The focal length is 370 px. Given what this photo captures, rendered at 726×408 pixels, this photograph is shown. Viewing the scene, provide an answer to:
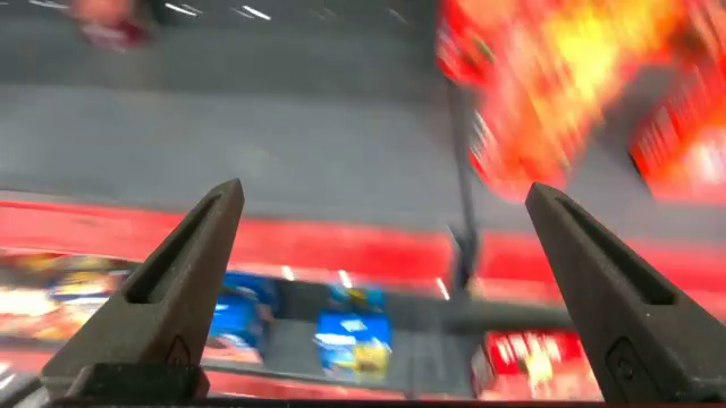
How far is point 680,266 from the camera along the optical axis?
0.240 m

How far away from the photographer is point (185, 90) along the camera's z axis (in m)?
0.360

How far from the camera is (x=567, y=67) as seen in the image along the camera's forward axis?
0.197 metres

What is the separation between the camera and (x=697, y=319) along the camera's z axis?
7.2cm

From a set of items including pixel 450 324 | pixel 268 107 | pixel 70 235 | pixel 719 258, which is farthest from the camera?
pixel 450 324

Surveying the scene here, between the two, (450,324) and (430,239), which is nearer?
(430,239)

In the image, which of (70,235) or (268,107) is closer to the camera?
(70,235)

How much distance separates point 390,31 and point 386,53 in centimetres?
4.6

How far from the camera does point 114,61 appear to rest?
39.3cm

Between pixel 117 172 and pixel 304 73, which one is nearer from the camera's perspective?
pixel 117 172

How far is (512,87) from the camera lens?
221mm

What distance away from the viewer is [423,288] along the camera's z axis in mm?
272

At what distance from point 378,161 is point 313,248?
0.281 ft

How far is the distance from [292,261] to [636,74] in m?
0.377

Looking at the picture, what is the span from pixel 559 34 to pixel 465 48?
0.169 metres

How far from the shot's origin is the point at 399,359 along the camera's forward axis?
1.879 feet

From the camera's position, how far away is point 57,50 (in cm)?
40.8

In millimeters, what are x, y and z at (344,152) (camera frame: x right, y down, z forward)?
(-14, -41, 300)

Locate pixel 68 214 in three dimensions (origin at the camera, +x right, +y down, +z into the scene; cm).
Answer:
(-21.2, 0.8, 26.6)

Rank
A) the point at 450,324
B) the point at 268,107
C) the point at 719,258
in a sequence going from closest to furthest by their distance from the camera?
the point at 719,258, the point at 268,107, the point at 450,324

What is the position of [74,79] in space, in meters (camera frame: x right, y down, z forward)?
(-0.290, -0.125, 0.371)

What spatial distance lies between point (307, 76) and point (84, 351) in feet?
1.130

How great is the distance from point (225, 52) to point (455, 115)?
258mm
